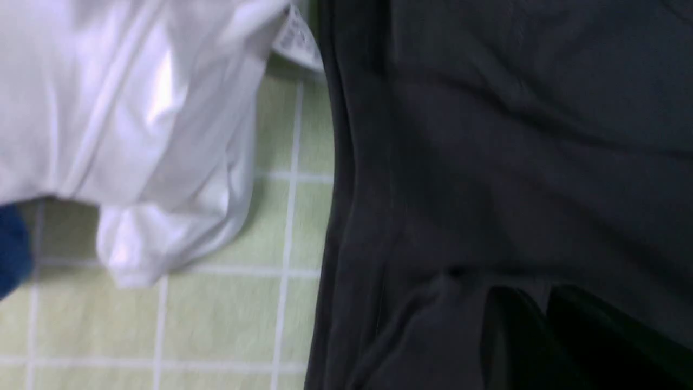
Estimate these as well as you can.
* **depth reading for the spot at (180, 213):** 6.7 inches.
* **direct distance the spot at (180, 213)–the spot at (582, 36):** 7.1 inches.
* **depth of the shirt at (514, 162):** 8.0 inches.
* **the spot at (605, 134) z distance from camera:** 8.3 inches.
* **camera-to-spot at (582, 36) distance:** 8.3 inches.
